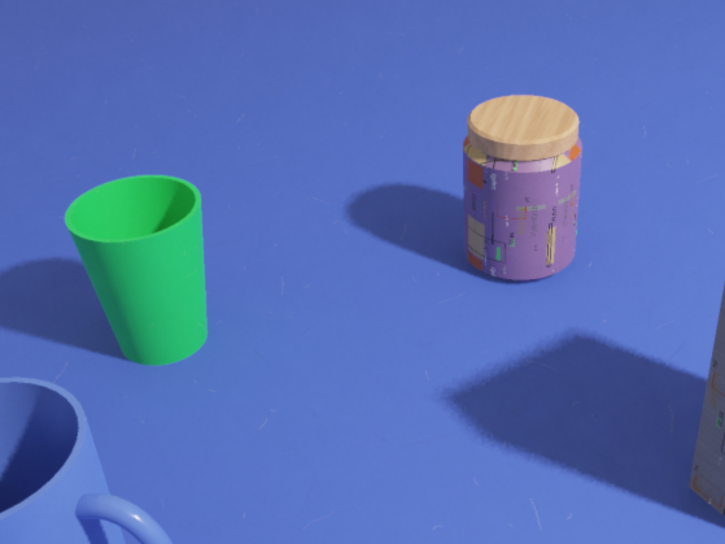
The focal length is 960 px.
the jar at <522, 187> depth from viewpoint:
60.7 cm
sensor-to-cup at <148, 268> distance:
55.8 cm
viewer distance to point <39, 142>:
88.8 cm
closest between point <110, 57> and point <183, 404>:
point <183, 404>
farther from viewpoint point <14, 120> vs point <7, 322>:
point <14, 120>
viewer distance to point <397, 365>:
59.1 cm
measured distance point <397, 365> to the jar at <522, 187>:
13.9 cm
